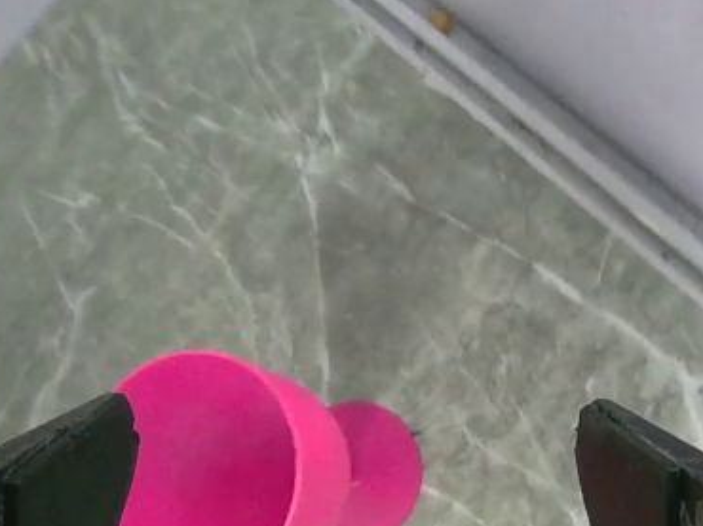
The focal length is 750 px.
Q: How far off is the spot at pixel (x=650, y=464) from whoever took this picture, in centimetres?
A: Estimated at 10.2 centimetres.
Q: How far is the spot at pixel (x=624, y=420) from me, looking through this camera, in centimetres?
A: It's 12.5 centimetres away.
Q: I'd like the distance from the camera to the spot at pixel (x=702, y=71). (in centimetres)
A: 27.5 centimetres from the camera.
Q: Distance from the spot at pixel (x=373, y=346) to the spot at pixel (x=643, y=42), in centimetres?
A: Straight line: 20.2 centimetres.
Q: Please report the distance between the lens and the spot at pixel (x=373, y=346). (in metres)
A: The spot at pixel (x=373, y=346) sits about 0.408 metres away.
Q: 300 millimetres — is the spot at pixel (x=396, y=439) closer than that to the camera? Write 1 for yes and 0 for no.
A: 0
